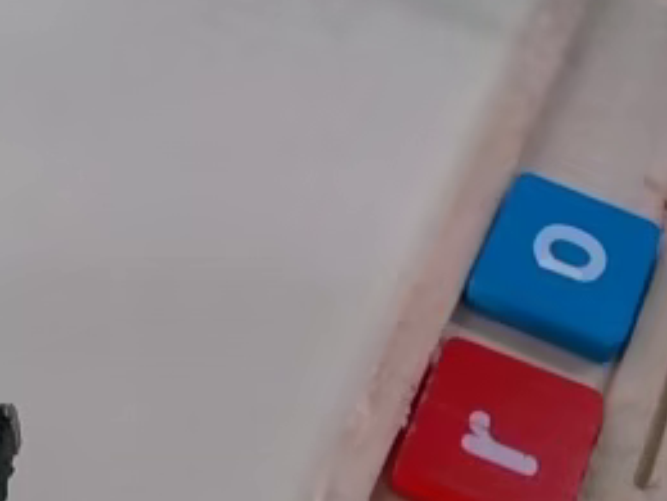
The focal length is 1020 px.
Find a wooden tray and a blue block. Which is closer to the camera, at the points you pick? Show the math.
Wooden tray: pixel (647, 93), depth ~ 22.4 cm
Blue block: pixel (563, 271), depth ~ 19.3 cm
Compare the depths: 19.3 < 22.4
Closer to the camera: blue block
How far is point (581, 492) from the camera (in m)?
0.176
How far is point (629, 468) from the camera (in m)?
0.180
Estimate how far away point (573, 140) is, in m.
0.216
